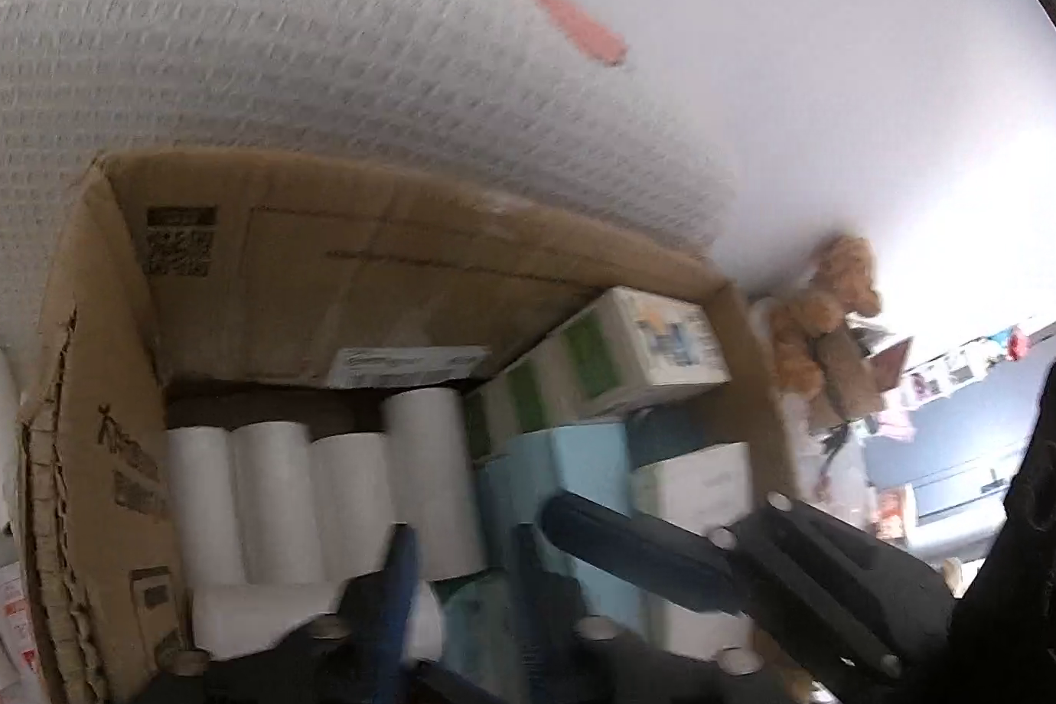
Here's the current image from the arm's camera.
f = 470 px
**what length is the white paper roll located at <433, 490>
[A] 0.10 m [B] 0.05 m**
A

**How wide is the white paper roll located at <433, 490>, for grasping purposes?
[A] 0.19 m [B] 0.04 m [C] 0.02 m [D] 0.09 m**
B

